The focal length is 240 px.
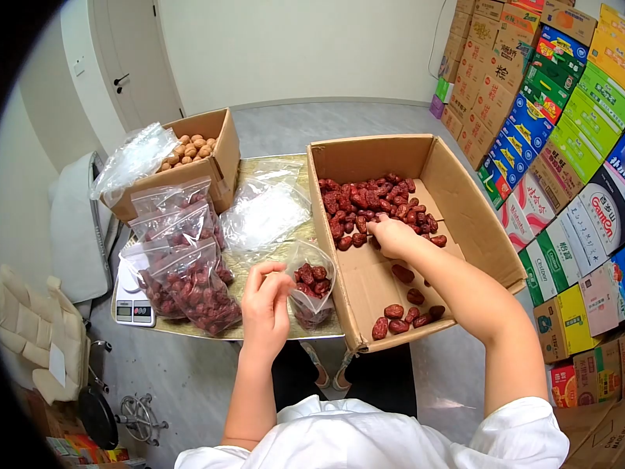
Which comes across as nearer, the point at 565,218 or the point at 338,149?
the point at 338,149

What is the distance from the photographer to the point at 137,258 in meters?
0.412

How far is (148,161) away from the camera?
0.500 m

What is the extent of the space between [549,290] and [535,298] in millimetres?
137

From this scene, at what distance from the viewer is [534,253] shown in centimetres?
102.7

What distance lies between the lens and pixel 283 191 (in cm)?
63.8

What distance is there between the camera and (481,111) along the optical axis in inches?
56.68

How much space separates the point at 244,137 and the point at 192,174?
1876mm

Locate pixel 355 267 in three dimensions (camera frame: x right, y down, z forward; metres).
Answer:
(0.091, 0.070, 0.501)

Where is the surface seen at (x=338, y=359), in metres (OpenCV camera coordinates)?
(0.107, 0.591, 1.026)

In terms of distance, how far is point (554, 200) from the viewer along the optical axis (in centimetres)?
84.3

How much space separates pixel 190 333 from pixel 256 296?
31.3 cm

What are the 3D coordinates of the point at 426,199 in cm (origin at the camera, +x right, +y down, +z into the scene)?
(30.7, -9.6, 59.6)

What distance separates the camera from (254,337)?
0.918 ft

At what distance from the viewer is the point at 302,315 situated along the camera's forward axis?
0.435 meters

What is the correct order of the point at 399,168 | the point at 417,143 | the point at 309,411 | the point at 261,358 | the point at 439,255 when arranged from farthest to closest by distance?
1. the point at 399,168
2. the point at 417,143
3. the point at 309,411
4. the point at 439,255
5. the point at 261,358

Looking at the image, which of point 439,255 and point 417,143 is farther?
point 417,143

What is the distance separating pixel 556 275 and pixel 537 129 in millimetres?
949

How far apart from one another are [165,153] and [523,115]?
196.7 centimetres

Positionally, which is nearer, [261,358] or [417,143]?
[261,358]

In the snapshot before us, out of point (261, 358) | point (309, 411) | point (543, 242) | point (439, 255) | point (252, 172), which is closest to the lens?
point (261, 358)

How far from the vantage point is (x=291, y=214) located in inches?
23.29

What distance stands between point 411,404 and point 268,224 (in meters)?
0.644
